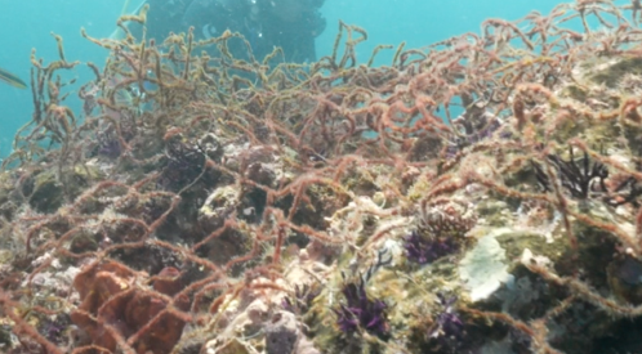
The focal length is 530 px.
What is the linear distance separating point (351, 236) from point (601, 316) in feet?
3.39

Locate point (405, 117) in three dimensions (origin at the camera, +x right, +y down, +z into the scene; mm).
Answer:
(655, -474, 4119)

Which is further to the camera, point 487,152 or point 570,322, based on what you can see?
point 487,152

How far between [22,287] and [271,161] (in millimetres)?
1918

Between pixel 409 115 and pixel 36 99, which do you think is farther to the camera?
pixel 36 99

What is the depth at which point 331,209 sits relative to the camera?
3.53 meters

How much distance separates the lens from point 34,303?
10.6 ft

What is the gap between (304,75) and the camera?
24.9ft

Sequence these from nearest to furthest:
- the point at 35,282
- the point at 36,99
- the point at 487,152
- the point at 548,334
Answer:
the point at 548,334, the point at 487,152, the point at 35,282, the point at 36,99

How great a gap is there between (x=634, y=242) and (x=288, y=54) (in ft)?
38.3

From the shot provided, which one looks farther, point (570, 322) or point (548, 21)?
point (548, 21)

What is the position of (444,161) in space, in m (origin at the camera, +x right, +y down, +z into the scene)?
(0.66, -0.09, 2.85)

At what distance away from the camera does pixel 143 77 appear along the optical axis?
493cm

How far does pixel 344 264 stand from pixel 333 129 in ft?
8.06

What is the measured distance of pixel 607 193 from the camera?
226 centimetres

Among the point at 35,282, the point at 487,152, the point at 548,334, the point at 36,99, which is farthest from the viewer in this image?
the point at 36,99

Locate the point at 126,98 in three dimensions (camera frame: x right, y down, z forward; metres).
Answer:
(-2.60, -1.07, 6.91)

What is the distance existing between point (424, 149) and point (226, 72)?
10.7ft

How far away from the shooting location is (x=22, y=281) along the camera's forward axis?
11.6ft

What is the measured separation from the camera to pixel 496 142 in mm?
2667

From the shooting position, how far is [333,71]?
598 cm

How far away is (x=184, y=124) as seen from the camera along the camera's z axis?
4853mm

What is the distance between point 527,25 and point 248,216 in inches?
121
